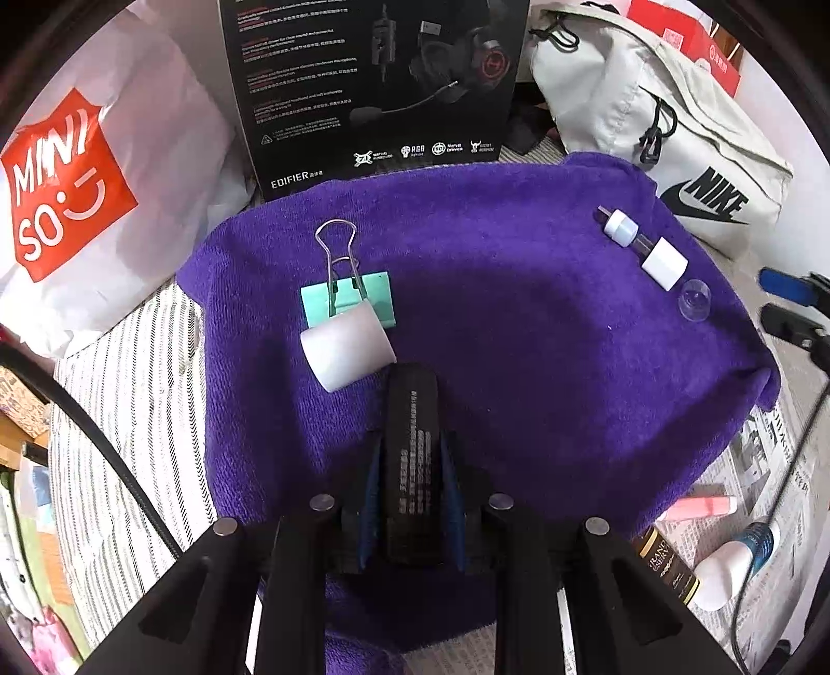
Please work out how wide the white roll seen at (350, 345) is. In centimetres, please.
3.1

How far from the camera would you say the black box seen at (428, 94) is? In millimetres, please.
170

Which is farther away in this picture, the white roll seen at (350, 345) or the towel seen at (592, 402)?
towel

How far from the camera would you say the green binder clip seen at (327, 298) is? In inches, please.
5.4

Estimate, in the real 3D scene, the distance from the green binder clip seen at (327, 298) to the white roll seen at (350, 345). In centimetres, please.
3.2

